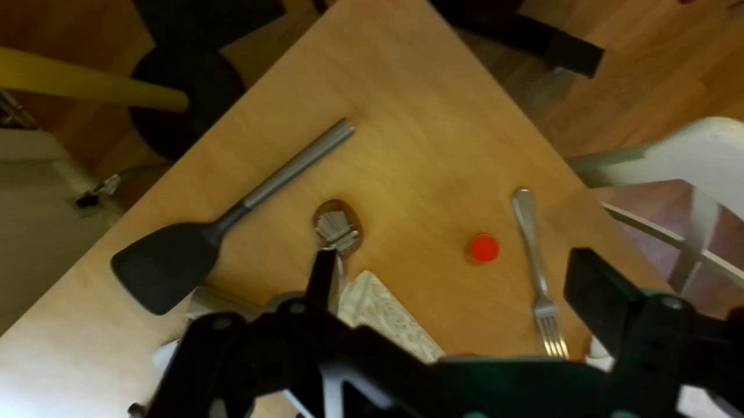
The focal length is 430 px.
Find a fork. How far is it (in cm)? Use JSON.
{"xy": [534, 267], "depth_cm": 49.2}
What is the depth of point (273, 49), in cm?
126.2
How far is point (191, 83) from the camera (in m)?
1.273
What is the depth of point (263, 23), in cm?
123.3
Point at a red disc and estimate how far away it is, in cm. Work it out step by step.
Position in the image: (484, 248)
Opposite edges: (468, 248), (499, 248)
Span in pixels = 499 - 468 = 31 px
Physical span ≈ 3.6 cm
Distance from the camera = focal length × physical span / span in pixels = 430 × 3.6 / 31 = 49.9 cm
